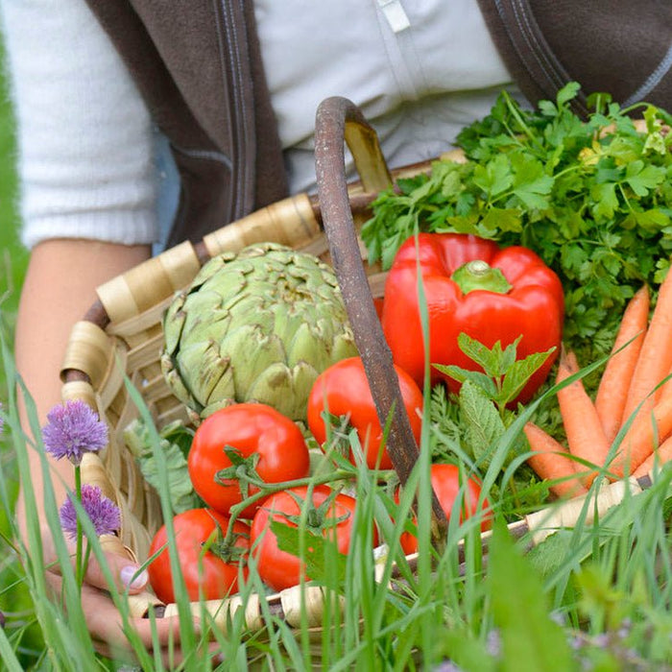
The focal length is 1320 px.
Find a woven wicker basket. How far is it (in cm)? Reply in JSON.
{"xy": [172, 271], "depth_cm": 78.7}
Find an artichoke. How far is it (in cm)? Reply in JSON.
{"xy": [255, 331], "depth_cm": 72.7}
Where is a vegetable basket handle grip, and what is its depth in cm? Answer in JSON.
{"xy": [353, 273], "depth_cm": 57.8}
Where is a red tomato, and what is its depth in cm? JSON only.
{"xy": [285, 514], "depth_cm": 58.9}
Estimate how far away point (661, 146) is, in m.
0.72
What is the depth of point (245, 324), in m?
0.73
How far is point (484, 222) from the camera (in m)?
0.73
